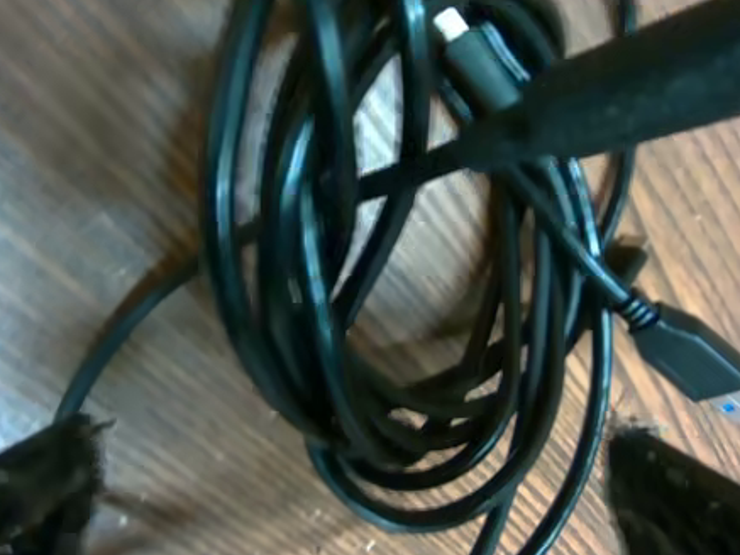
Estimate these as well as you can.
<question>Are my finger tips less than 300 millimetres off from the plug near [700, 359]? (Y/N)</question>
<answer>Y.</answer>
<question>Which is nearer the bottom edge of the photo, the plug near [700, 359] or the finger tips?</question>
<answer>The finger tips.</answer>
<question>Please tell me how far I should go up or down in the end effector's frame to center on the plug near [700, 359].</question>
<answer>26 millimetres down.</answer>
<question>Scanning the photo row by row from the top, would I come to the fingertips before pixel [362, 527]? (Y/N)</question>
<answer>Y.</answer>
